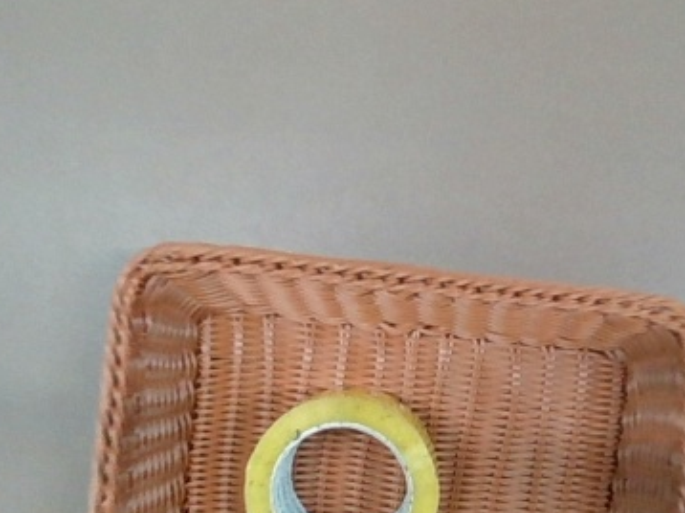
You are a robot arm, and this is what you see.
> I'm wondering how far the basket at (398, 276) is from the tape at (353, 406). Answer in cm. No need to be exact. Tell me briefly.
Estimated: 8 centimeters.
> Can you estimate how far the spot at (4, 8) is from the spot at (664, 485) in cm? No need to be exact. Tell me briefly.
About 52 centimeters, straight-line.
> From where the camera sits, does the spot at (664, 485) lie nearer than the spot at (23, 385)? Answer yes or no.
Yes.
